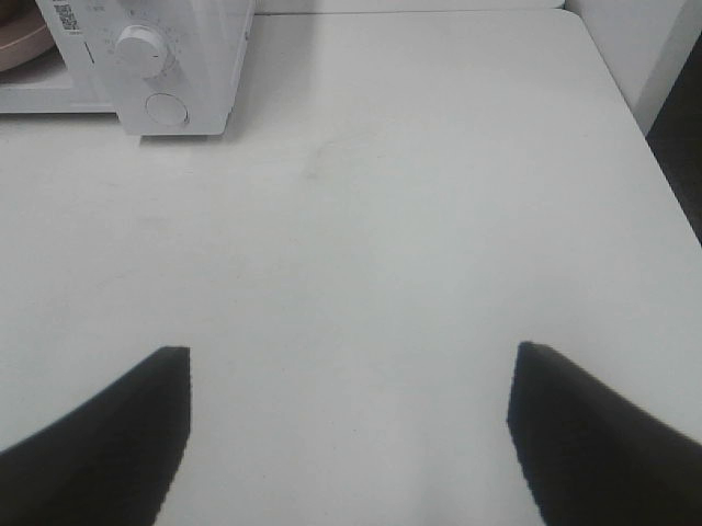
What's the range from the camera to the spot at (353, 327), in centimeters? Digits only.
39.7
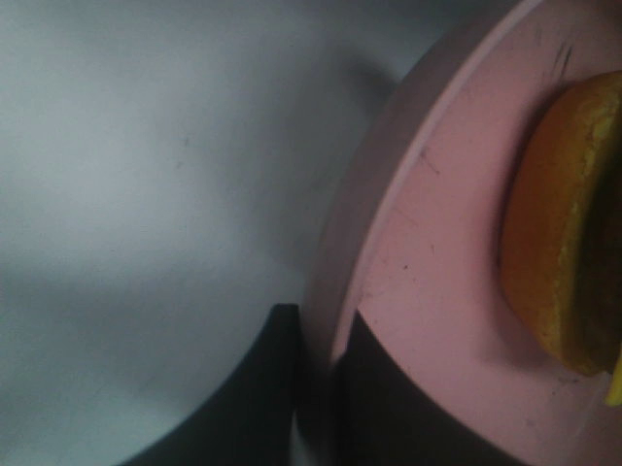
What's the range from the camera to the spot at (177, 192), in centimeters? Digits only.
20.9
